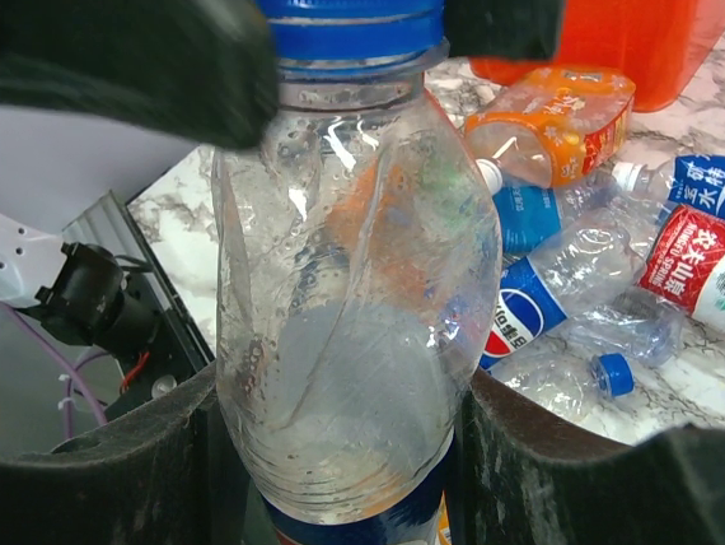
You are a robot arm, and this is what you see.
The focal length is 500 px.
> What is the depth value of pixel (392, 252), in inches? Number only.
3.0
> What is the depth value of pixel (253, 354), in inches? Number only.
3.2
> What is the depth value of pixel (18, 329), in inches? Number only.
26.6
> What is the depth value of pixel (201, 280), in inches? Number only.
23.4
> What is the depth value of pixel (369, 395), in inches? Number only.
3.2
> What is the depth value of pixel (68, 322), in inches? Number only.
18.2
